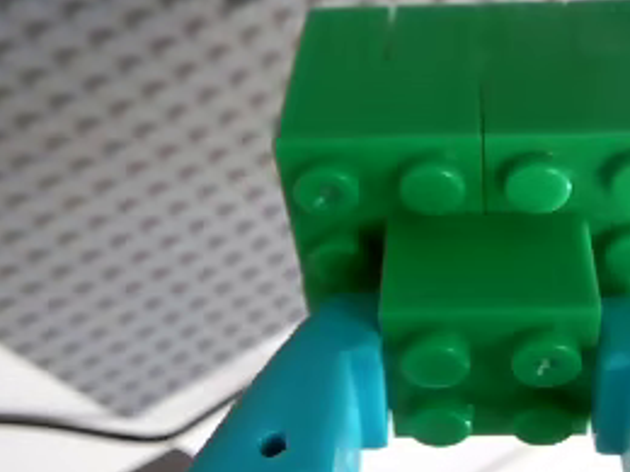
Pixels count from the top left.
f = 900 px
[request] I need the actual distance from pixel (219, 3) to pixel (233, 110), not the on-screen one.
[reply] 0.027 m.
[request] Estimate how far from the lens pixel (100, 6) is.
[reply] 0.171 m.
[request] the depth at pixel (233, 110)?
[reply] 0.196 m.
[request] Which lies at a shorter distance from the camera: pixel (289, 267) or pixel (69, 124)?
[reply] Pixel (69, 124).
